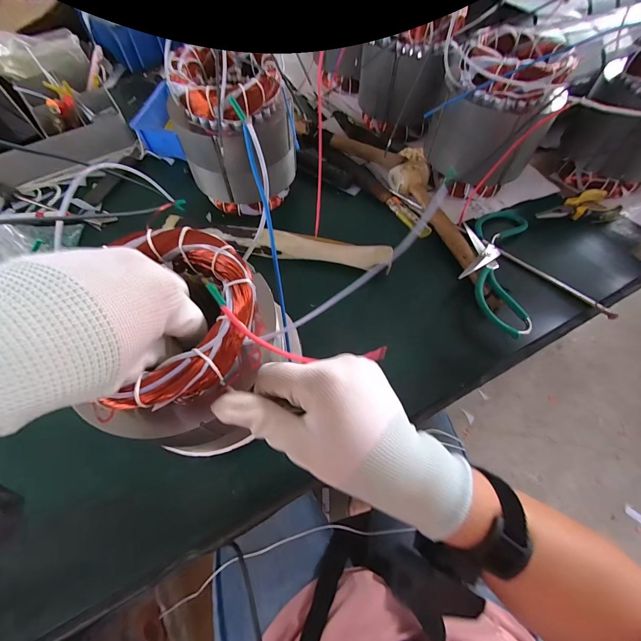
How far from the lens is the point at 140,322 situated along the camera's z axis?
155 mm

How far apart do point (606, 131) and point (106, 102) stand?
77.6 centimetres

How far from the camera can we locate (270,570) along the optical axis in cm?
43.4

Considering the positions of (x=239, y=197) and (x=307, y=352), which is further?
(x=239, y=197)

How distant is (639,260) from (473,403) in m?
0.811

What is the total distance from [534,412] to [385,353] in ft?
3.508

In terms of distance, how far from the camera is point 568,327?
42.1 centimetres

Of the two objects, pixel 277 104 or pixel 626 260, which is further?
pixel 626 260

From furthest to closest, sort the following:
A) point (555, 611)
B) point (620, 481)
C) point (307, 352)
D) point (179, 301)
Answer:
point (620, 481)
point (307, 352)
point (555, 611)
point (179, 301)

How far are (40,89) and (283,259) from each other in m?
0.505

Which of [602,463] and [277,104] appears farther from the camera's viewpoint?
[602,463]

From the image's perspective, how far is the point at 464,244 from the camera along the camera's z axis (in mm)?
442

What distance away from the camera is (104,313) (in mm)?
141

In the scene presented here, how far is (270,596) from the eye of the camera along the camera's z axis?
417mm

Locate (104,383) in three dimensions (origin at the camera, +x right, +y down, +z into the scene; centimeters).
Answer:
(-10.1, 2.9, 14.9)

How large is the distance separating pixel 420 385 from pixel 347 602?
0.260m

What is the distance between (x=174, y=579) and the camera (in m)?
0.545

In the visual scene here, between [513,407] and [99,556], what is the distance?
1252 millimetres

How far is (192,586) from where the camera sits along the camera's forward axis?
542 mm

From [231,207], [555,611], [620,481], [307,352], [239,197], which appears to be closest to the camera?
[555,611]

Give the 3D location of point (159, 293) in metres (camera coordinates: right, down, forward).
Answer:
(-0.082, -0.014, 0.163)

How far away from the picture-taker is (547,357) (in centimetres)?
133.2

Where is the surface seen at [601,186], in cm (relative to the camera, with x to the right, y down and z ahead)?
(46.7, -22.2, 52.9)
